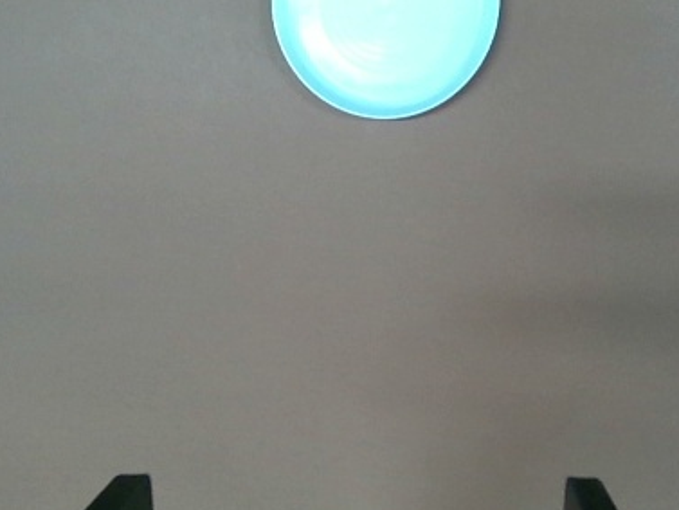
Give me the depth of pixel 434,220. Measure in inches. Round it. 24
How far apart, point to point, are pixel 236,339 and pixel 618,289? Measure in inches. Round it. 14
For this image, is pixel 654,418 less than 14 inches away from the camera? Reply YES or NO. NO
